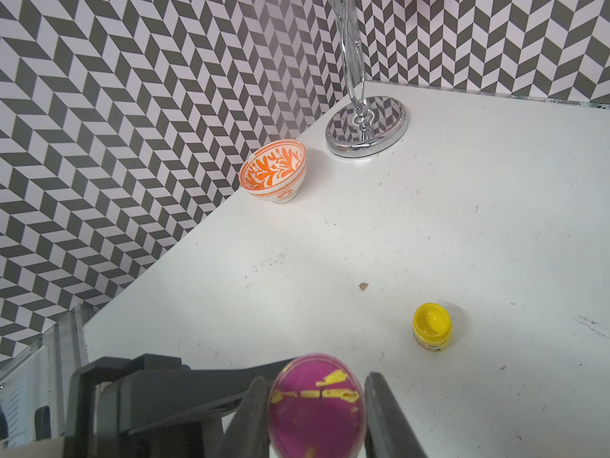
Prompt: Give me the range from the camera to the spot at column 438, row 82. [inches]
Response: 20.6 inches

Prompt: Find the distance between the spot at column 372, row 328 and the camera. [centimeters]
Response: 28.0 centimeters

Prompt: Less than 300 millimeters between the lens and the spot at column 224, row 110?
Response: no

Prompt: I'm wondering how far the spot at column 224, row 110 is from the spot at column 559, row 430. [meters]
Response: 0.559 meters

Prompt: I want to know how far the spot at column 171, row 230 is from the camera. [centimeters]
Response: 50.7 centimeters

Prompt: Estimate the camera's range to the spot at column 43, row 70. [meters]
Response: 0.332 meters

